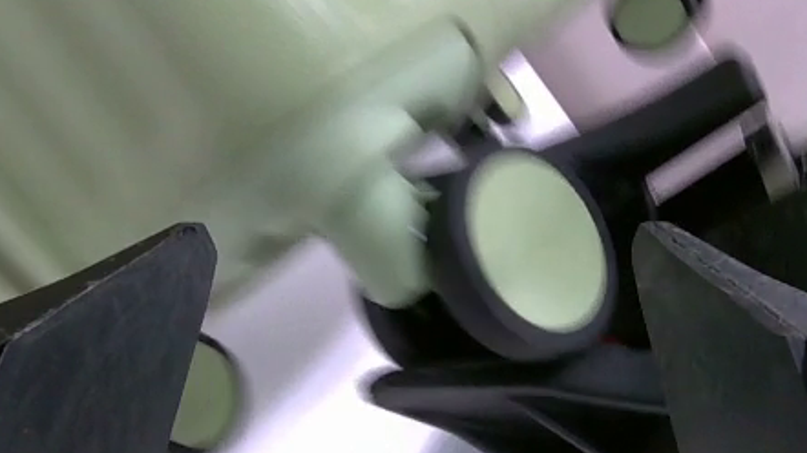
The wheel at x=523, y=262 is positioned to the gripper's right.
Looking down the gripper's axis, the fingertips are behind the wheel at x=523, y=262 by 13 millimetres.
